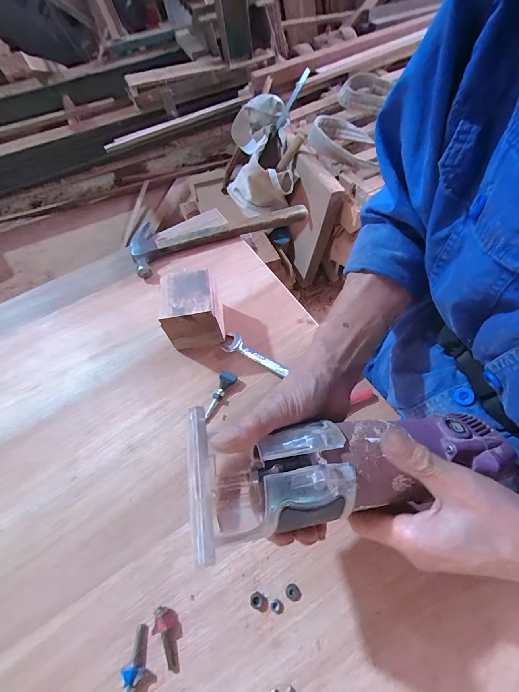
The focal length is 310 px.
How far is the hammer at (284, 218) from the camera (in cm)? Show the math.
Edges: (135, 269), (305, 206)
Real span across the view: about 33.6 cm
Apparent span = sqrt((305 - 135)^2 + (269 - 206)^2) = 181 px
Distance from the camera = focal length * real span / apparent span = 310 * 33.6 / 181 = 57.5 cm
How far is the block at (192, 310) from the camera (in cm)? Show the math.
Edges: (192, 270), (192, 349)
Real span across the view: about 11.3 cm
Apparent span = 349 - 270 = 79 px
Distance from the camera = focal length * real span / apparent span = 310 * 11.3 / 79 = 44.3 cm
